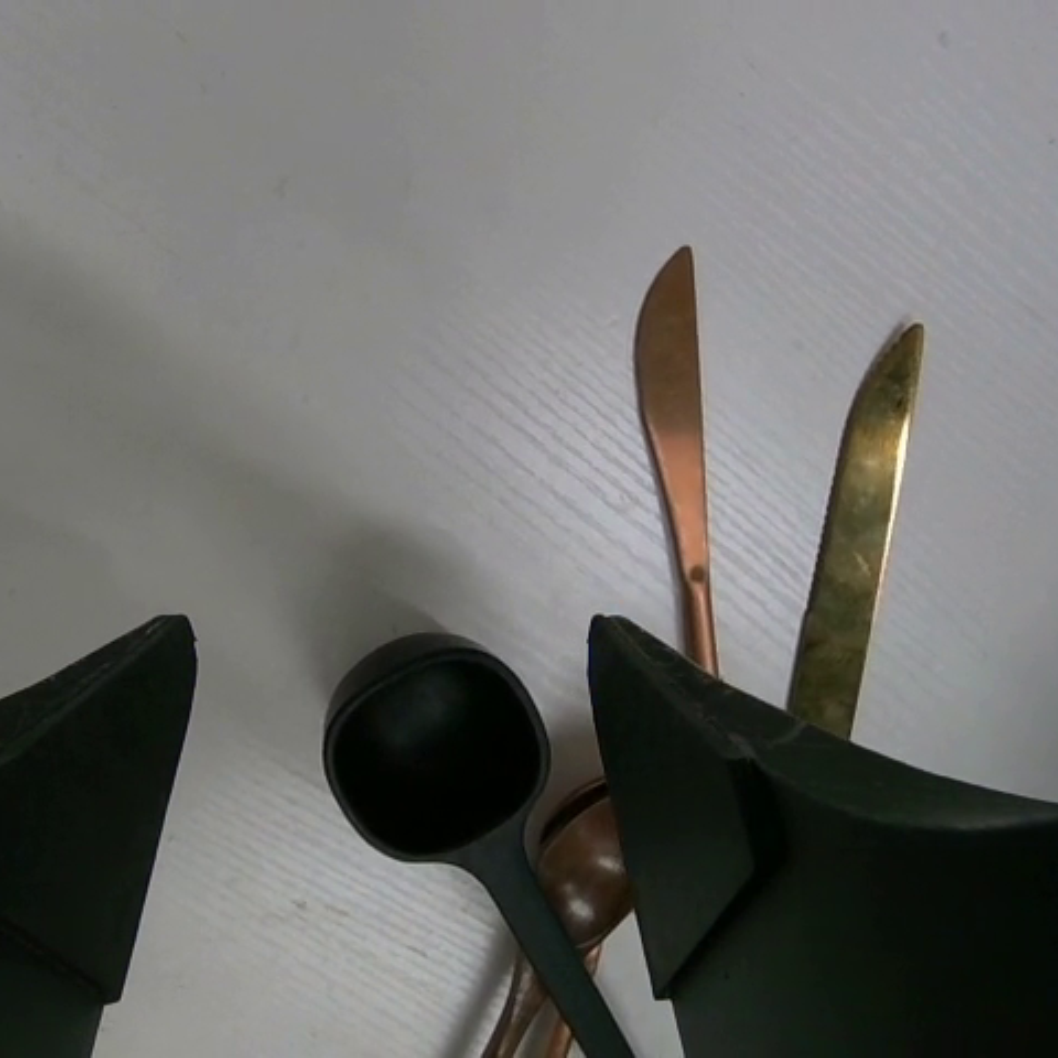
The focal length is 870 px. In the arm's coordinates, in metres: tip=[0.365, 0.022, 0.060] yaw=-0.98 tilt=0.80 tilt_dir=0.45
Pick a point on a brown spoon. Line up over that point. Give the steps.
Brown spoon: pixel (580, 871)
Spot straight below the gripper: (363, 591)
Offset right in the picture ≈ 0.047 m
Offset up in the picture ≈ -0.061 m
Picture right, in the arm's axes = (cos(yaw), sin(yaw)) = (cos(-0.98), sin(-0.98)) = (0.557, -0.830)
Picture up, in the arm's axes = (-sin(yaw), cos(yaw)) = (0.830, 0.557)
Move = offset right · picture right + offset up · picture up = 0.047 · (0.557, -0.830) + (-0.061) · (0.830, 0.557) = (-0.024, -0.073) m
Target = tip + move = (0.365, 0.022) + (-0.024, -0.073) = (0.341, -0.051) m
Length of the move = √((-0.024)² + (-0.073)²) = 0.077 m
Lined up to begin with (within 0.02 m)? 0.077 ≥ 0.02, so no
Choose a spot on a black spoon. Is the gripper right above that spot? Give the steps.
Black spoon: pixel (435, 732)
Spot straight below the gripper: (363, 591)
Offset right in the picture ≈ 0.014 m
Offset up in the picture ≈ -0.028 m
Picture right, in the arm's axes = (cos(yaw), sin(yaw)) = (cos(-0.98), sin(-0.98)) = (0.557, -0.830)
Picture up, in the arm's axes = (-sin(yaw), cos(yaw)) = (0.830, 0.557)
Move = offset right · picture right + offset up · picture up = 0.014 · (0.557, -0.830) + (-0.028) · (0.830, 0.557) = (-0.015, -0.027) m
Target = tip + move = (0.365, 0.022) + (-0.015, -0.027) = (0.350, -0.005) m
Length of the move = √((-0.015)² + (-0.027)²) = 0.031 m
Lined up (within 0.02 m)? 0.031 ≥ 0.02, so no
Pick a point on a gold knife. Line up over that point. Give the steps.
Gold knife: pixel (836, 629)
Spot straight below the gripper: (363, 591)
Offset right in the picture ≈ 0.117 m
Offset up in the picture ≈ -0.012 m
Picture right, in the arm's axes = (cos(yaw), sin(yaw)) = (cos(-0.98), sin(-0.98)) = (0.557, -0.830)
Picture up, in the arm's axes = (-sin(yaw), cos(yaw)) = (0.830, 0.557)
Move = offset right · picture right + offset up · picture up = 0.117 · (0.557, -0.830) + (-0.012) · (0.830, 0.557) = (0.055, -0.104) m
Target = tip + move = (0.365, 0.022) + (0.055, -0.104) = (0.420, -0.082) m
Length of the move = √(0.055² + (-0.104)²) = 0.118 m
Lined up to begin with (within 0.02 m)? 0.118 ≥ 0.02, so no
